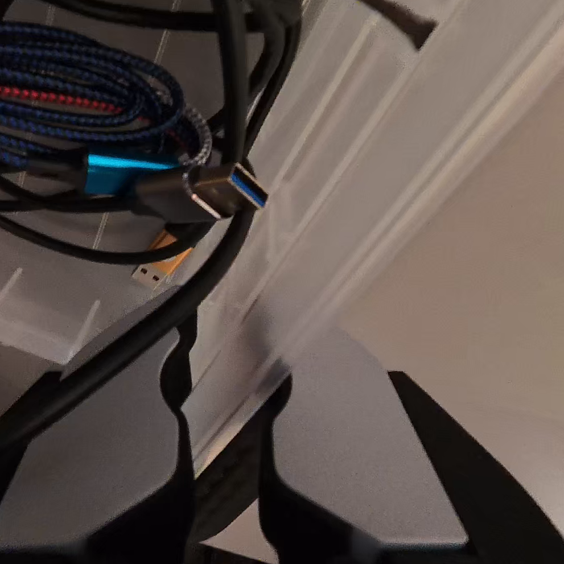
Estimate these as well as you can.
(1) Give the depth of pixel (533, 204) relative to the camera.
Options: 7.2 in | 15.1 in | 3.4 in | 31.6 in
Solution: 7.2 in
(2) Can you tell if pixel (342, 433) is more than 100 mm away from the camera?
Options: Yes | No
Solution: No
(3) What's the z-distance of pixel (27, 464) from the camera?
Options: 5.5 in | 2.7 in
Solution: 2.7 in
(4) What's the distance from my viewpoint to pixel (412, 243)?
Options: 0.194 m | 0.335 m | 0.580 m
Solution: 0.194 m
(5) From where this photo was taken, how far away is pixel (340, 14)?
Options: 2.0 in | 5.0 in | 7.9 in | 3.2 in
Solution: 5.0 in
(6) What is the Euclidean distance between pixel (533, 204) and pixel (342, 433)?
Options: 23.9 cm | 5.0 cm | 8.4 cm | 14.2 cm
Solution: 14.2 cm
